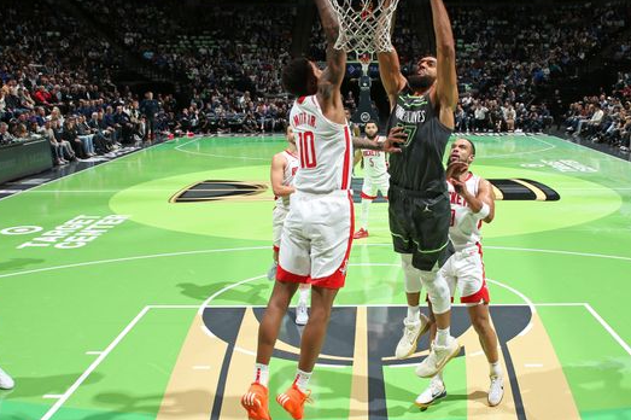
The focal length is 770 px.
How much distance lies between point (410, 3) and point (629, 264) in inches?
1212

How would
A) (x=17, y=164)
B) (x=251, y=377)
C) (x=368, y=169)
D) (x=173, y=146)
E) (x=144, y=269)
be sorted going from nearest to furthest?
(x=251, y=377)
(x=144, y=269)
(x=368, y=169)
(x=17, y=164)
(x=173, y=146)

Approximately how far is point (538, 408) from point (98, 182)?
1428 cm

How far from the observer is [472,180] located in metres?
5.68

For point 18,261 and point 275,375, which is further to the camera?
point 18,261

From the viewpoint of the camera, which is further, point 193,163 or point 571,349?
point 193,163

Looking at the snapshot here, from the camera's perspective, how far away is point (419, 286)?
586cm

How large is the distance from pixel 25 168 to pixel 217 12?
24.4 meters

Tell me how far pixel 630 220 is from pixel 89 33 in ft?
100

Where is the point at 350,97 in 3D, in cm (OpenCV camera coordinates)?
(159, -508, 3501)

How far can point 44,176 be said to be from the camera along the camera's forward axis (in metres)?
19.1

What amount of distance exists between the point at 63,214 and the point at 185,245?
3.80m

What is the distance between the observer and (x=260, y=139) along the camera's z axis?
29.6 metres

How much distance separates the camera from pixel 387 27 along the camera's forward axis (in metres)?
7.97

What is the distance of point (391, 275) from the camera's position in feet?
30.9

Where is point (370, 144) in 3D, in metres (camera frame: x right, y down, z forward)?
(0.39, -0.46, 5.37)

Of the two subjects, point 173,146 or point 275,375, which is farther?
point 173,146

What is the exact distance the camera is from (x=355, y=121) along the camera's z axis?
98.4 feet

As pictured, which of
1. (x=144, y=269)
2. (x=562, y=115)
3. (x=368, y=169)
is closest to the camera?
(x=144, y=269)

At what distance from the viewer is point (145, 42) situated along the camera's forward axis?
38.6 meters

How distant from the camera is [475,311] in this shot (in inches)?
219

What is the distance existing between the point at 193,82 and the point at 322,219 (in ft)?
107

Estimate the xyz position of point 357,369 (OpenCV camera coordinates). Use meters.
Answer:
(0.35, 1.32, 6.36)
